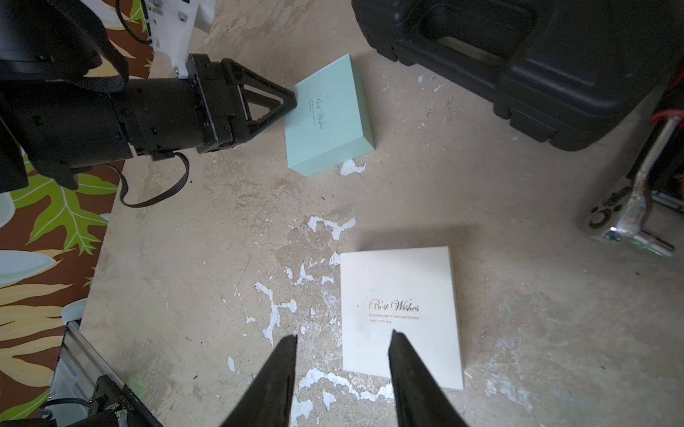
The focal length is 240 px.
- If the hand keeps moving straight where it points, how far until the fingertips are level with the ratchet wrench at (625, 217)?
- 6.8 cm.
- Estimate the sideways and vertical offset of the ratchet wrench at (625, 217) from the gripper's line of sight.
- Right by 17.3 cm and up by 2.0 cm.
